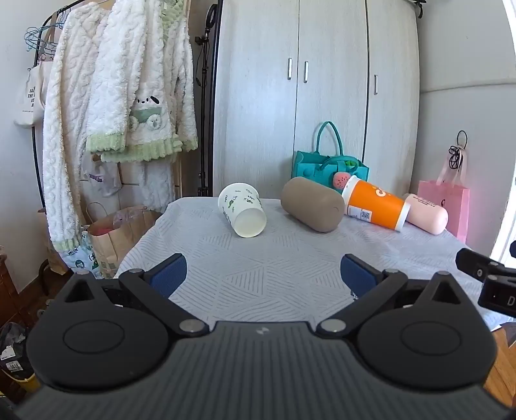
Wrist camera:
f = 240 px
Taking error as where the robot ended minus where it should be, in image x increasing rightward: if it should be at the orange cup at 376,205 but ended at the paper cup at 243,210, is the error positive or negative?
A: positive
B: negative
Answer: B
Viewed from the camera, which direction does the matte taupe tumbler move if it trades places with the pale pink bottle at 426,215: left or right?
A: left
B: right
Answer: B
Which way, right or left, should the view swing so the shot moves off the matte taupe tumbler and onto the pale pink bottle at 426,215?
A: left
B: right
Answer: B
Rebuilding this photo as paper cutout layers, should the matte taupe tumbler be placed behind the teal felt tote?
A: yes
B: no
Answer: B
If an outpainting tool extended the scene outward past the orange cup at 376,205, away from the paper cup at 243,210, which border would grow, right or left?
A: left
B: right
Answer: B
